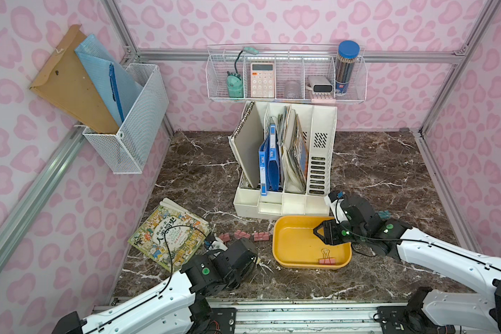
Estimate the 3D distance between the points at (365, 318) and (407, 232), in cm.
35.3
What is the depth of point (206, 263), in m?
0.581
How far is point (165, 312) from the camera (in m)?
0.510
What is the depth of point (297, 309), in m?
0.783
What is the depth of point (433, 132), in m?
1.215
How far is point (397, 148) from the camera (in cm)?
117.0
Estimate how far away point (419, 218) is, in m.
0.952
